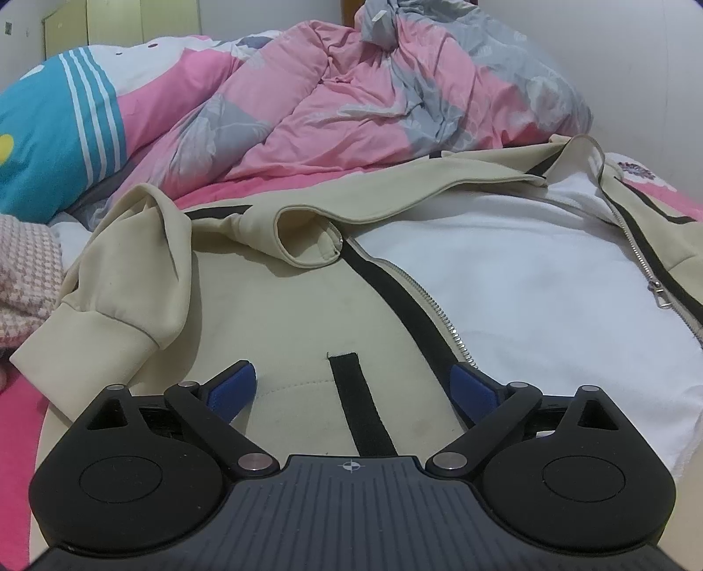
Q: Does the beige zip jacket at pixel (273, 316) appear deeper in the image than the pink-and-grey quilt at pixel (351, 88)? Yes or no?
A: No
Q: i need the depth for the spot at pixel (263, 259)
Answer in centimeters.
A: 26.6 centimeters
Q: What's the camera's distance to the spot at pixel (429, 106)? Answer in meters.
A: 0.465 meters
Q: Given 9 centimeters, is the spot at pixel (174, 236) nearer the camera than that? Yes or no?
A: No
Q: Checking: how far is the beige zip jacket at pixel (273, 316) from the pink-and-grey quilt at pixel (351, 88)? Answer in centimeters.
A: 49.7 centimeters
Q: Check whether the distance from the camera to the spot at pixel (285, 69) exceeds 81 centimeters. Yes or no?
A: No
